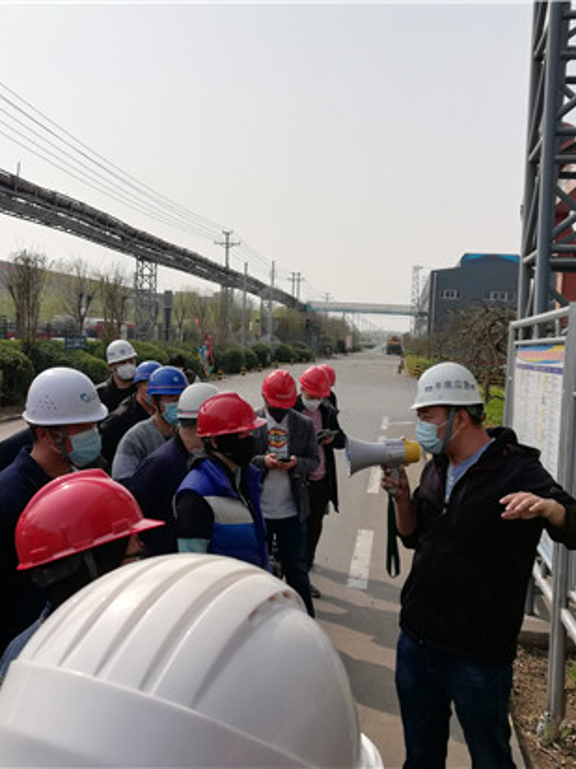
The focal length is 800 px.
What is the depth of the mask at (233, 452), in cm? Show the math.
Opposite edges: (215, 449), (255, 449)
Real size ≈ 16.2 cm
Apparent size = 255 − 215 = 40 px
Distance = focal length × real size ÷ apparent size = 800 × 16.2 ÷ 40 = 324.0 cm
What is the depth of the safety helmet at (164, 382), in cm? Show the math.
Opposite edges: (148, 383), (188, 383)
Real size ≈ 21.7 cm
Apparent size = 188 − 148 = 40 px
Distance = focal length × real size ÷ apparent size = 800 × 21.7 ÷ 40 = 434.0 cm
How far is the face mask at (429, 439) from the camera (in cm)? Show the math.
Opposite edges: (420, 420), (436, 454)
Real size ≈ 13.8 cm
Apparent size = √((436 − 420)² + (454 − 420)²) = 38 px
Distance = focal length × real size ÷ apparent size = 800 × 13.8 ÷ 38 = 290.5 cm
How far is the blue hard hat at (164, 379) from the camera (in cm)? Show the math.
Opposite edges: (148, 383), (188, 382)
Real size ≈ 21.4 cm
Apparent size = √((188 − 148)² + (383 − 382)²) = 40 px
Distance = focal length × real size ÷ apparent size = 800 × 21.4 ÷ 40 = 428.0 cm
